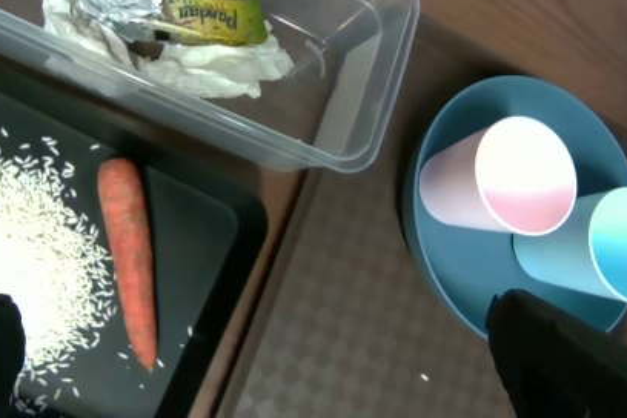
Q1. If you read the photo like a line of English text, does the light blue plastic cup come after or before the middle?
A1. After

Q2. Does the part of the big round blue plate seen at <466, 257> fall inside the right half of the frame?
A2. Yes

